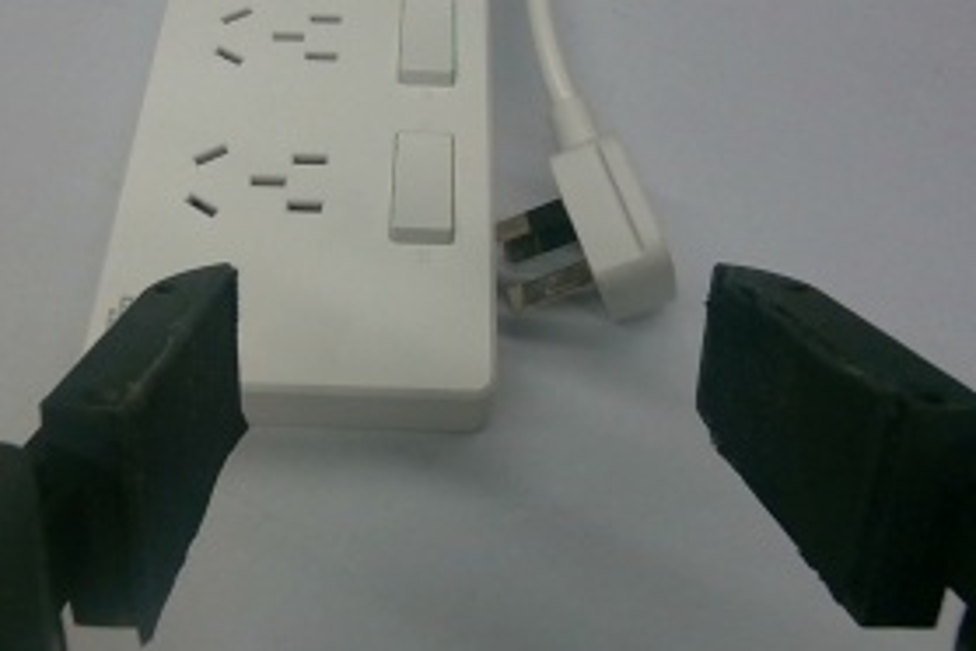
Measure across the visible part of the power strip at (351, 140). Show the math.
True size ≈ 8.3 cm
Edge pixels: (138, 140), (488, 140)
Size in pixels = 488 - 138 = 350 px
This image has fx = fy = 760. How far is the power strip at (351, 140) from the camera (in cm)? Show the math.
Distance from the camera = focal length · true size / size in pixels = 760 · 8.3 / 350 = 18.0 cm
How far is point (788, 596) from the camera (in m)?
0.156
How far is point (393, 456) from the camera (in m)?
0.170
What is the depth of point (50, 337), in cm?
18.3
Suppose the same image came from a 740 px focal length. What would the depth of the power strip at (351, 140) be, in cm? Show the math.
Distance from the camera = focal length · true size / size in pixels = 740 · 8.3 / 350 = 17.5 cm
